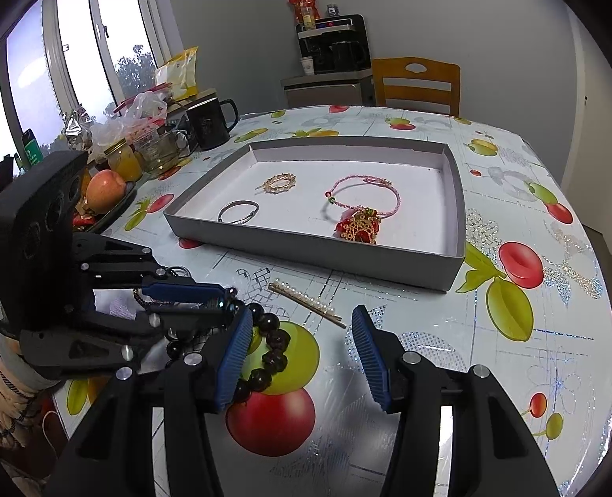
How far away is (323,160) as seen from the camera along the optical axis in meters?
0.326

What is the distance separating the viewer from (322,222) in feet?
0.749

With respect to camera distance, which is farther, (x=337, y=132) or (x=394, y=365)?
(x=337, y=132)

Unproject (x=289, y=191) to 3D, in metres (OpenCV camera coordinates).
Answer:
(-0.020, -0.068, 0.283)

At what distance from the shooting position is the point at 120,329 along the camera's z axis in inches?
3.98

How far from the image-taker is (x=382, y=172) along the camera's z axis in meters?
0.277

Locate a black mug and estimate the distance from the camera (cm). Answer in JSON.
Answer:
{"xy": [208, 123], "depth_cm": 46.9}

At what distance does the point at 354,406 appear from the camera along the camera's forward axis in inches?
4.42

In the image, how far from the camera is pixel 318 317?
0.160m

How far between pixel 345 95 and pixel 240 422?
1173 mm

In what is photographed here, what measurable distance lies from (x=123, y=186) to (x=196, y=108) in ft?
0.766

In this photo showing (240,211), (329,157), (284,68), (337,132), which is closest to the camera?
(240,211)

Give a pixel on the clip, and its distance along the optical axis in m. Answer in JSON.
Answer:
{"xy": [307, 304], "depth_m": 0.168}

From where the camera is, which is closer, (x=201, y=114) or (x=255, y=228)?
(x=255, y=228)

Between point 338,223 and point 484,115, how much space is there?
1361mm

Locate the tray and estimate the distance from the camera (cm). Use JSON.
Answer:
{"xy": [315, 247], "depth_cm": 17.1}

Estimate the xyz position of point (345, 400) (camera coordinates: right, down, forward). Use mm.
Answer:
(23, 84, 116)

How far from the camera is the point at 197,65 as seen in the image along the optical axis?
872mm

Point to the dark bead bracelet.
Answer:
(271, 350)

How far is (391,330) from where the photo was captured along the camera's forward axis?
0.142 metres

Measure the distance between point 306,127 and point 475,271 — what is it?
44.2 centimetres
